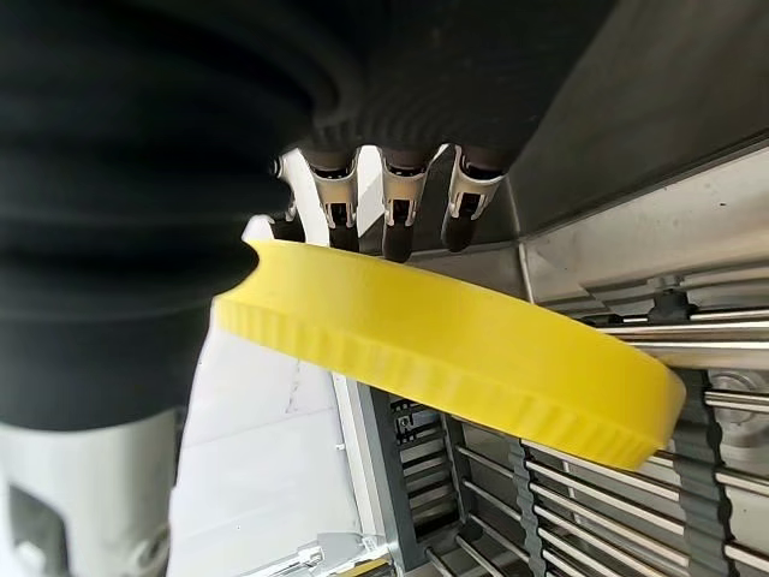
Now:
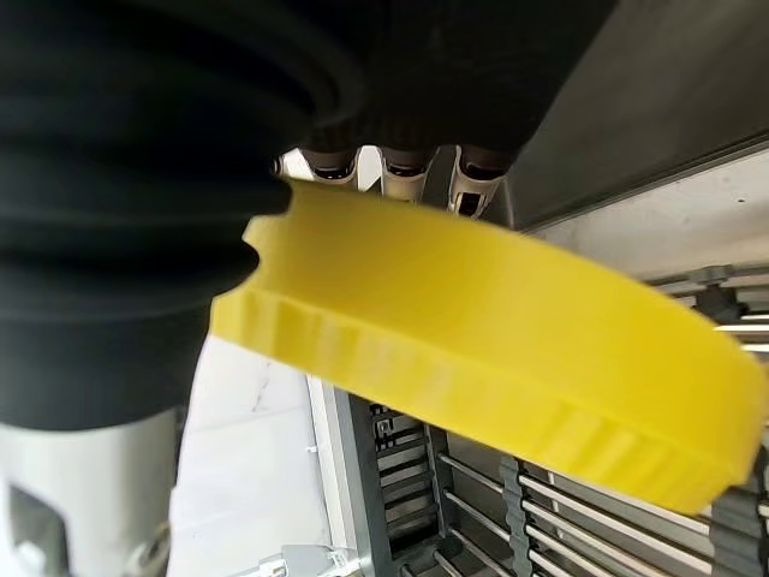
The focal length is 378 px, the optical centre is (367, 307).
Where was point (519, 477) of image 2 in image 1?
[526, 462]
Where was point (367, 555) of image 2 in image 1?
[394, 540]
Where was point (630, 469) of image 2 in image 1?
[576, 437]
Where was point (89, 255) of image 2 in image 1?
on the gripper
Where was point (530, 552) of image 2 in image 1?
[539, 529]
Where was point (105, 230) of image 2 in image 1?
on the gripper
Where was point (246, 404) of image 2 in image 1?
[279, 406]
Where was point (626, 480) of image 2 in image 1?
[577, 447]
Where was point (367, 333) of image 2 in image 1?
[375, 343]
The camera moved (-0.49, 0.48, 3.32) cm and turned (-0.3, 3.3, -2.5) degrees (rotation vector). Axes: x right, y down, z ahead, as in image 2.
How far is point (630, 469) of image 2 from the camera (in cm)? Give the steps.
In image 1: (576, 437)
Lens distortion: small
With the camera's turn undone = (576, 437) rotated by (0.3, -3.3, 2.5) degrees = (543, 439)
Parallax in x = 543 - 630 = -87 px
Pixels from centre = 543 - 367 = 176 px
Depth = (focal length * move right - pixels from centre * move ahead) / parallax = (378 * (-0.49) - 176 * 3.32) / (-87) = (-185.22 - 584.32) / (-87) = -769.54 / (-87) = 8.8 cm
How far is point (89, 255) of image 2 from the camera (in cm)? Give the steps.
In image 1: it moves with the camera, so can't triangulate
Depth ~ 4.6 cm
